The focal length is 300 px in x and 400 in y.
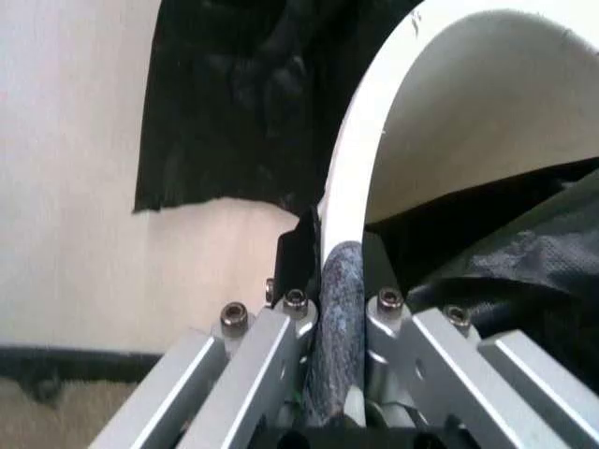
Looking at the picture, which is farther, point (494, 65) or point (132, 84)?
point (132, 84)

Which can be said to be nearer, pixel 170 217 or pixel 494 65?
pixel 494 65

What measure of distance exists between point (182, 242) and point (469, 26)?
348 millimetres

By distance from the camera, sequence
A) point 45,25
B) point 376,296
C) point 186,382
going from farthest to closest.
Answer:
point 45,25 → point 376,296 → point 186,382

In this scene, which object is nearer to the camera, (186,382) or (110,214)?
(186,382)

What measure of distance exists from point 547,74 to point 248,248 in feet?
1.102

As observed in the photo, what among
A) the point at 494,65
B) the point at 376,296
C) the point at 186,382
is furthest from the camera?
the point at 494,65

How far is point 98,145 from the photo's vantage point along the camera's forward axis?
30.6 cm

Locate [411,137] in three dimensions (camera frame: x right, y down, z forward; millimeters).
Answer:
(64, -38, 170)

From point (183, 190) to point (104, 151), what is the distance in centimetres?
9.3

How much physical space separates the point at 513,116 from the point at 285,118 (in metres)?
0.208

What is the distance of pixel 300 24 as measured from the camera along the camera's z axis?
11.13 inches

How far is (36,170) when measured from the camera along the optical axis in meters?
0.303

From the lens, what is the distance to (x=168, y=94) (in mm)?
232

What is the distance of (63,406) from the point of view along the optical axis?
408 millimetres

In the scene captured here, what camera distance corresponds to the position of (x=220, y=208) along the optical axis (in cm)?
37.6

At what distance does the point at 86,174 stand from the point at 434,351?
0.360 meters

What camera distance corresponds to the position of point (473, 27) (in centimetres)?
12.8

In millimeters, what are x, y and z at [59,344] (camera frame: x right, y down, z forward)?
(-328, 122, 413)

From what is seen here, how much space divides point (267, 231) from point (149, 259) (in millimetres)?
153

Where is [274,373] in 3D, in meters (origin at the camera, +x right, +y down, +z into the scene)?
(-0.006, 0.026, 0.073)

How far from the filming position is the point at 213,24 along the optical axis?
229 millimetres

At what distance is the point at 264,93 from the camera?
0.301 meters
